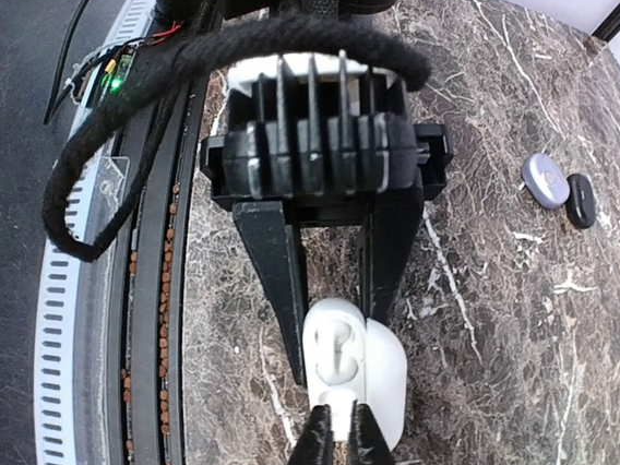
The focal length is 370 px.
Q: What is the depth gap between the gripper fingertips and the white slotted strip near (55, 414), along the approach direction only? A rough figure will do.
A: 6 centimetres
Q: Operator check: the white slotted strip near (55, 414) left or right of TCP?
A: left
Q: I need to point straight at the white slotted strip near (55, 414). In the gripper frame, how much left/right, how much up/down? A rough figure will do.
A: left 22 centimetres, down 13 centimetres
